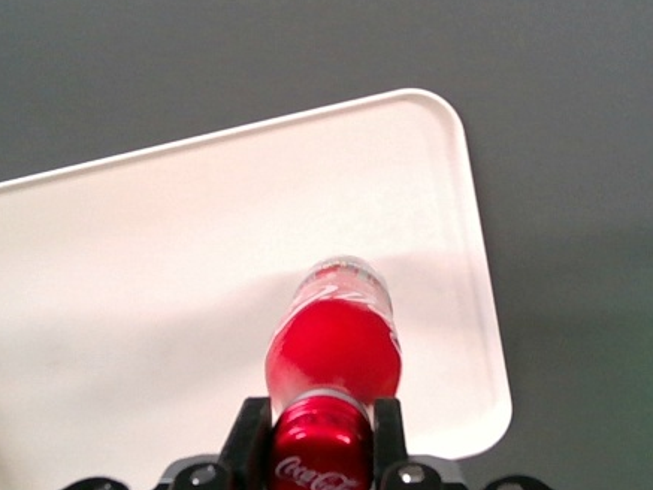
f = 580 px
Tell me the distance between the camera and the spot at pixel x=504, y=142. I need it in mm. Answer in a sentence.
Answer: The distance between the lens and the spot at pixel x=504, y=142 is 368 mm.
depth from camera for the tray at x=118, y=308
I need it in mm. Answer in a sentence.
Answer: The range from the camera to the tray at x=118, y=308 is 393 mm.
Find which of the coke bottle at x=335, y=356 and the spot at pixel x=374, y=30 lies farther from the camera. Answer in a sentence.
Answer: Of the pair the coke bottle at x=335, y=356 and the spot at pixel x=374, y=30, the one farther out is the spot at pixel x=374, y=30.
The spot at pixel x=215, y=236 and the spot at pixel x=375, y=444: which one is nearer to the camera? Answer in a sentence.
Answer: Out of the spot at pixel x=215, y=236 and the spot at pixel x=375, y=444, closest to the camera is the spot at pixel x=375, y=444.
